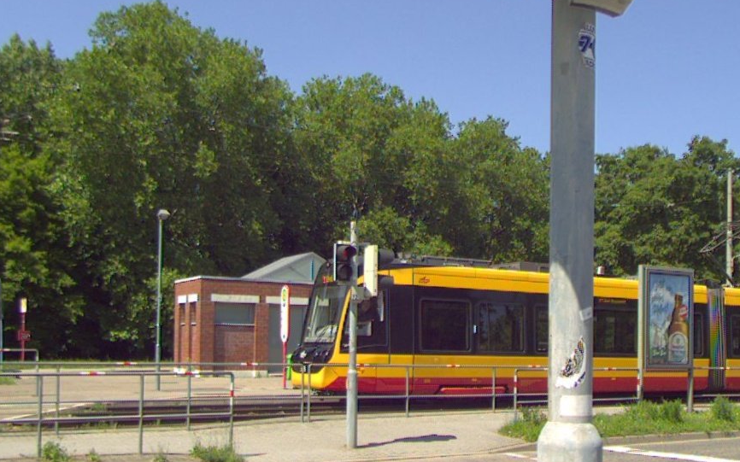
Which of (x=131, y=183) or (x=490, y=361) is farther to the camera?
(x=131, y=183)

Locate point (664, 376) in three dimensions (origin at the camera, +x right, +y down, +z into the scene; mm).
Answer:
(8511, 4042, 23913)

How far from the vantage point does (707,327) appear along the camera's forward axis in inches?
984

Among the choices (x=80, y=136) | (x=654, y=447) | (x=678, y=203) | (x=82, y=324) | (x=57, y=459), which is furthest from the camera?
(x=678, y=203)

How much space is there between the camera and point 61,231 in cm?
4940

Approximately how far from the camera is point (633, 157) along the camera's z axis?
202 feet

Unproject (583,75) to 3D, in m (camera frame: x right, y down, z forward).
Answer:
(0.52, -0.36, 2.10)

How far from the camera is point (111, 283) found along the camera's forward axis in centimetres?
5011

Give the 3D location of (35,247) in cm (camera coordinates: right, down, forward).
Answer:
(-1838, 89, 4679)

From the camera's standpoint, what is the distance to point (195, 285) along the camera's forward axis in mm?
28802

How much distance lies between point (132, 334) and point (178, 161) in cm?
1054

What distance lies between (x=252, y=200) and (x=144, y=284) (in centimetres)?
932

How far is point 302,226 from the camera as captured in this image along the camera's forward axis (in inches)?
2487

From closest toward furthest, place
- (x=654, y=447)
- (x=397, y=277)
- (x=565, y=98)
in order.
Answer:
(x=565, y=98), (x=654, y=447), (x=397, y=277)

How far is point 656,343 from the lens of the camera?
1609 centimetres

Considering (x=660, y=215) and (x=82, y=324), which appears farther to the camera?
(x=660, y=215)

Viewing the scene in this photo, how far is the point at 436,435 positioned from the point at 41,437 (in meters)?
5.92

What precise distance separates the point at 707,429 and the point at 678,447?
2.96 meters

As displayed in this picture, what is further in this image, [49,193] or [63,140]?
[63,140]

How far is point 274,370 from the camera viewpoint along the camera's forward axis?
1157 inches

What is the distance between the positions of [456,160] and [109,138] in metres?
27.3

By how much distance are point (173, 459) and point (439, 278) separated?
11.0m

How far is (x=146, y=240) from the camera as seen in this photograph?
52830mm
